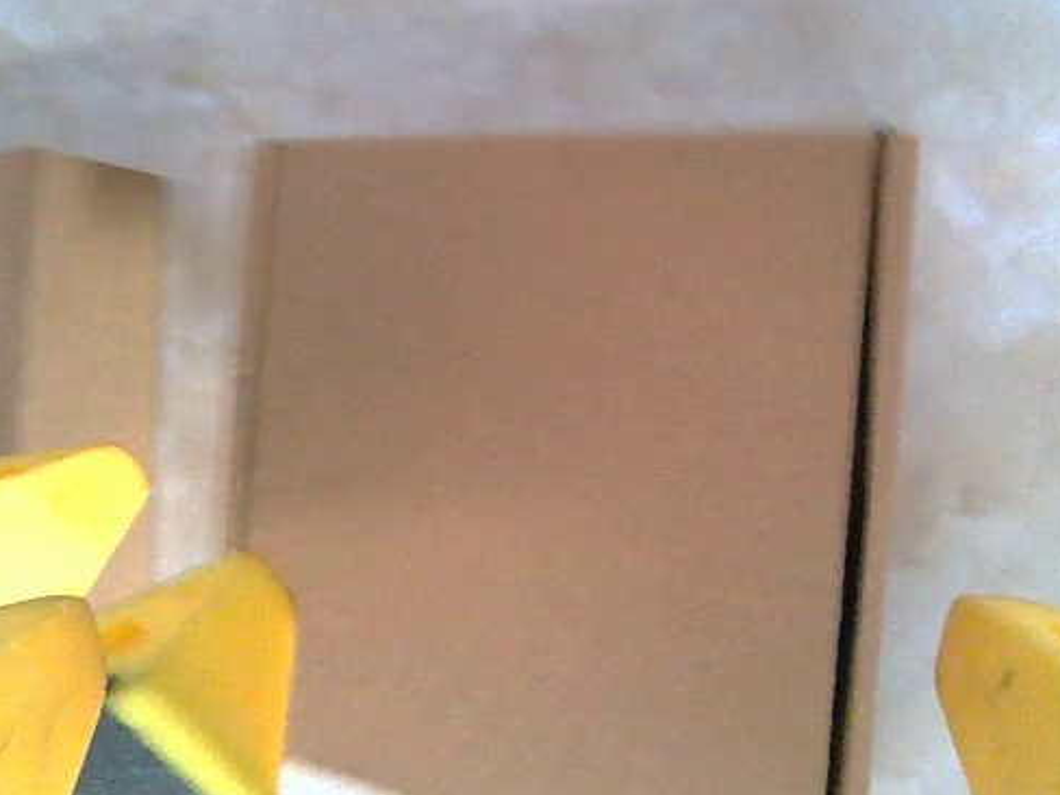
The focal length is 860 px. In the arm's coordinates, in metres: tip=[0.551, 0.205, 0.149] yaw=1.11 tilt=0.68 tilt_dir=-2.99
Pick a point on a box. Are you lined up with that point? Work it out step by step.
Box: pixel (559, 461)
Going straight down, the gripper lands at: (696, 530)
Gap right in the picture ≈ -0.028 m
Gap up in the picture ≈ 0.013 m
Picture right, in the arm's axes = (cos(yaw), sin(yaw)) = (cos(1.11), sin(1.11)) = (0.445, 0.896)
Picture up, in the arm's axes = (-sin(yaw), cos(yaw)) = (-0.896, 0.445)
Move = gap right × picture right + gap up × picture up = -0.028 × (0.445, 0.896) + 0.013 × (-0.896, 0.445) = (-0.024, -0.019) m
Goal = tip + move = (0.551, 0.205) + (-0.024, -0.019) = (0.527, 0.186) m
Distance to move = √((-0.024)² + (-0.019)²) = 0.031 m
Lined up (within 0.02 m)? 0.031 ≥ 0.02, so no
